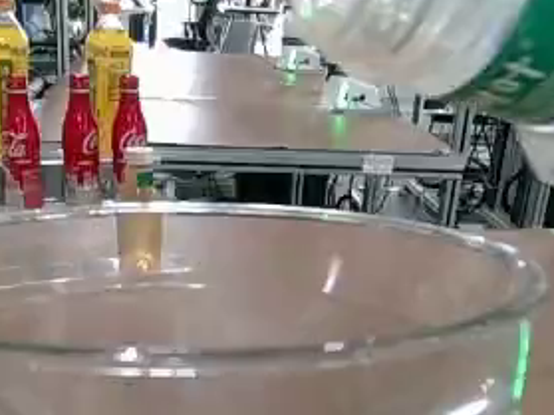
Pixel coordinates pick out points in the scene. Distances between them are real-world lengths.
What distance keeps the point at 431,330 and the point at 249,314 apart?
0.096 metres

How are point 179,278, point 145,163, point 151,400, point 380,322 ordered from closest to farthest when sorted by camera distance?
point 151,400 → point 380,322 → point 179,278 → point 145,163

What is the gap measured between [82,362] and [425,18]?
148 mm

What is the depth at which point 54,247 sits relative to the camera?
7.45 inches

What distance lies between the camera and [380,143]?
2.202 m

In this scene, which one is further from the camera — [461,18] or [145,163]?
[145,163]

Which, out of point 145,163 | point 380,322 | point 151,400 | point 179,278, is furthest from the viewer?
point 145,163

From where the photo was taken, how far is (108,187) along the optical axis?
1.102m

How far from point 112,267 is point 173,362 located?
10.6 cm

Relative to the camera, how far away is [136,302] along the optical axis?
19.4 cm

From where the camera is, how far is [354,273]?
0.191 metres

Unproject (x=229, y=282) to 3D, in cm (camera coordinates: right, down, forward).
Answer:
(-1.3, 2.0, 20.1)

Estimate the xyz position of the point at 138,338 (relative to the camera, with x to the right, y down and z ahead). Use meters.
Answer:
(-0.035, 0.033, 0.190)

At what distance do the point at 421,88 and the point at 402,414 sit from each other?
14.0 centimetres

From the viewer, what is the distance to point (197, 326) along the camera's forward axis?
0.195m

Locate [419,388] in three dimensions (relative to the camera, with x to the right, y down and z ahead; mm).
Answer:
(19, 25, 103)

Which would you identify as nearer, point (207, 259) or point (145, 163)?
point (207, 259)

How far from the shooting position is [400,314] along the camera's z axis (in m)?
0.177

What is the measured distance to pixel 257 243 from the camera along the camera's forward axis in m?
0.204

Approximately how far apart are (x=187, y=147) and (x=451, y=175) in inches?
27.95

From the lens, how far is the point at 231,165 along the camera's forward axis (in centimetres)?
202.8

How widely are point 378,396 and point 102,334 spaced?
104mm

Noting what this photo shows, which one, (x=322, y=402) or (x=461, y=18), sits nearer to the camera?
(x=322, y=402)
